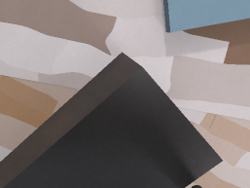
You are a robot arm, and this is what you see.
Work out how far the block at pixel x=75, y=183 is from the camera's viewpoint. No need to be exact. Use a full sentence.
The range from the camera to the block at pixel x=75, y=183 is 10 cm.
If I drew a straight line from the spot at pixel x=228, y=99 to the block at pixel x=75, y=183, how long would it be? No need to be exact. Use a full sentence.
The spot at pixel x=228, y=99 and the block at pixel x=75, y=183 are 11 cm apart.
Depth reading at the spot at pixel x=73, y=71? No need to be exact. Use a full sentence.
As far as I can tell, the spot at pixel x=73, y=71 is 16 cm from the camera.
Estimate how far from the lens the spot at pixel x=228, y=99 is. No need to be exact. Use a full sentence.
The camera is separated from the spot at pixel x=228, y=99 by 17 cm.
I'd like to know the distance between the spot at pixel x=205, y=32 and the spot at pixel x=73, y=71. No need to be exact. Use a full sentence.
The distance separating the spot at pixel x=205, y=32 and the spot at pixel x=73, y=71 is roughly 8 cm.
